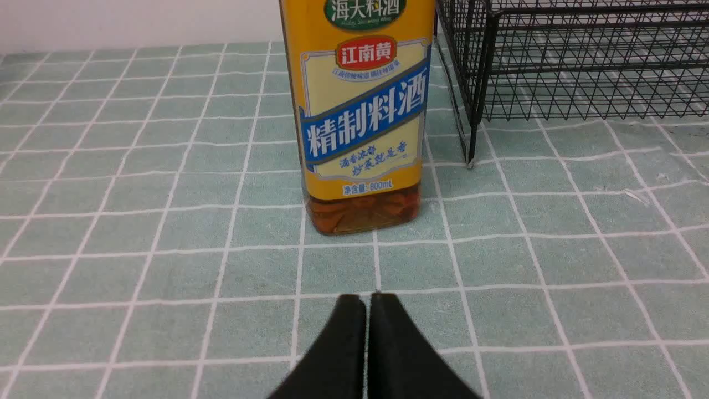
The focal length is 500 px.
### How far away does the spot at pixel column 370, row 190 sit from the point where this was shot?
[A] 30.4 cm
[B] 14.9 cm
A

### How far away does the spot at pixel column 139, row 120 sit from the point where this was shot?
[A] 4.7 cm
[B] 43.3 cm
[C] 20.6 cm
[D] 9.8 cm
B

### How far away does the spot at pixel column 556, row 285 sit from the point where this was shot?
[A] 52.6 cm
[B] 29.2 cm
B

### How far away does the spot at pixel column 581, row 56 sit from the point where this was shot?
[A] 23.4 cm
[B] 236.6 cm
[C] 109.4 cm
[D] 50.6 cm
D

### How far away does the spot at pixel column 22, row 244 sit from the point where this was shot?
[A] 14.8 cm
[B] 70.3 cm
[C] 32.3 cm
C

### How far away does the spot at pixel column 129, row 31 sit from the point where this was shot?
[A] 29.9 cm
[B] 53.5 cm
B

